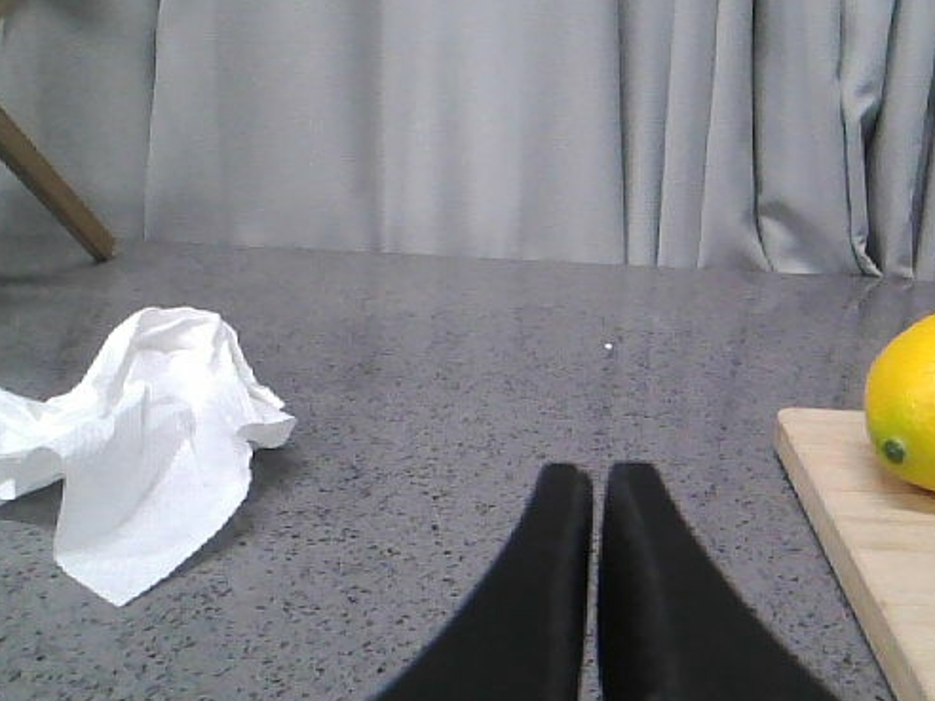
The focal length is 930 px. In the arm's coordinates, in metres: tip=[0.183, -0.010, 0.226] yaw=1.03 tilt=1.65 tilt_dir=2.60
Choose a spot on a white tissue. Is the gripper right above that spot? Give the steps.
White tissue: at (152, 435)
Spot straight below the gripper: below the image
Error right in the image: about -0.157 m
Error up in the image: about 0.224 m
Image right, in the arm's axes = (cos(yaw), sin(yaw)) = (cos(1.03), sin(1.03)) = (0.515, 0.857)
Image up, in the arm's axes = (-sin(yaw), cos(yaw)) = (-0.857, 0.515)
Move = error right * image right + error up * image up = -0.157 * (0.515, 0.857) + 0.224 * (-0.857, 0.515) = (-0.273, -0.019) m
New position = tip + move = (0.183, -0.010) + (-0.273, -0.019) = (-0.090, -0.029) m
Distance to move = sqrt((-0.273)^2 + (-0.019)^2) = 0.274 m
Lined up (within 0.02 m)? 0.274 >= 0.02, so no
